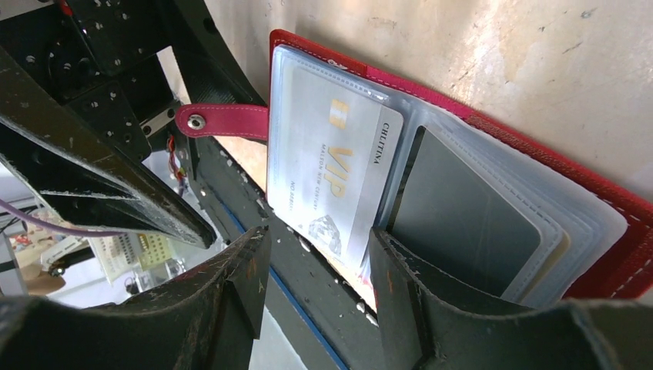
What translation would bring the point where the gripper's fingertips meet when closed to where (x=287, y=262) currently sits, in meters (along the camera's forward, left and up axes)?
(0.106, 0.026, -0.037)

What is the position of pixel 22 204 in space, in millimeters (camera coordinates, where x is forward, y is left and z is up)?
(653, 603, -34)

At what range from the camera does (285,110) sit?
0.15 meters

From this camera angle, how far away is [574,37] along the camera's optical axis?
0.253 feet

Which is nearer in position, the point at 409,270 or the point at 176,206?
the point at 409,270

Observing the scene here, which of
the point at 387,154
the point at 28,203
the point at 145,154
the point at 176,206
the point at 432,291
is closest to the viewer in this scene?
the point at 432,291

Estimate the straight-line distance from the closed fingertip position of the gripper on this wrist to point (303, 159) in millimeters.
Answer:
35

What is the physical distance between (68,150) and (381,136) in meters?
0.12

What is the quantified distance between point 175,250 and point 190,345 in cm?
83.6

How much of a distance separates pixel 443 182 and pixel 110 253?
942 millimetres

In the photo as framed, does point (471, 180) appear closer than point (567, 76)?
No

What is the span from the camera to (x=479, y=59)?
0.10 metres

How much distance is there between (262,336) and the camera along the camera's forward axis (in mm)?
354

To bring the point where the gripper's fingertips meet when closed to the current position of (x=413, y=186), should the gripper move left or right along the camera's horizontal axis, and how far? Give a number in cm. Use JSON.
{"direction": "right", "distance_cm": 3.5}

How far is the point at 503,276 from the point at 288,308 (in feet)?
0.66

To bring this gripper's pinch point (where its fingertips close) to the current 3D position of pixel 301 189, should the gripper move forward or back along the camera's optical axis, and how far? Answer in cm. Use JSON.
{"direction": "forward", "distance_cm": 1.9}

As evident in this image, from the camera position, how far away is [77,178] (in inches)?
6.11

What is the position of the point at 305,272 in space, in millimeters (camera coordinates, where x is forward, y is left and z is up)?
(235, 15, -60)

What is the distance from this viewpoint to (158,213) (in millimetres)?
148

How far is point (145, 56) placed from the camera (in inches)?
7.04

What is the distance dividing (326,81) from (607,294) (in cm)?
10.9

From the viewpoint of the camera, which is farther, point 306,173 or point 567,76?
point 306,173

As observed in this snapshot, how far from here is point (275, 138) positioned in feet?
0.55

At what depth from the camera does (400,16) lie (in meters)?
0.11

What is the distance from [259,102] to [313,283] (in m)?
0.12

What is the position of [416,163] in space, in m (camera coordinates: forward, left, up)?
(0.117, -0.031, 0.008)

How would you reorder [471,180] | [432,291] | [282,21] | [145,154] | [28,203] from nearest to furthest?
[432,291]
[471,180]
[282,21]
[145,154]
[28,203]
